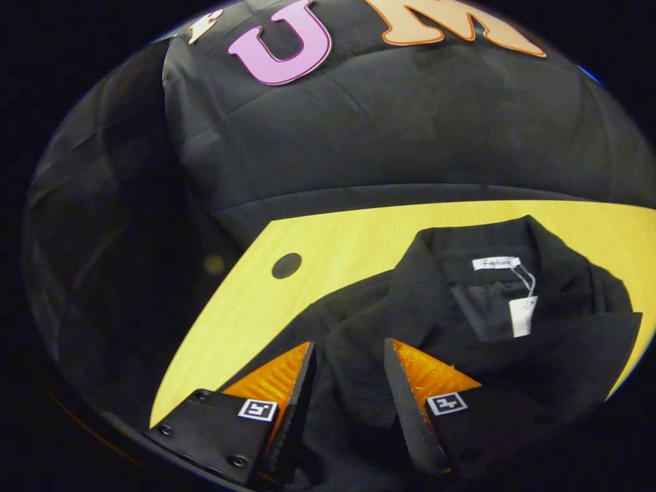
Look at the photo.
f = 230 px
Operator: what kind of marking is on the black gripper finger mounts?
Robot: Each one has a small square black-and-white fiducial-style marker.
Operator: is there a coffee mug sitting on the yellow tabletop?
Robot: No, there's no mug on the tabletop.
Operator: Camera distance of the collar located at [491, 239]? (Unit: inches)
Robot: 7.7
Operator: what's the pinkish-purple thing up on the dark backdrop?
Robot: It's a decorative cutout of the letter U.
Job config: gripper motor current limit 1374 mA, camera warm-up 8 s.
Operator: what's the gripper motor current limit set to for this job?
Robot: The gripper motor current limit is 1374 mA.
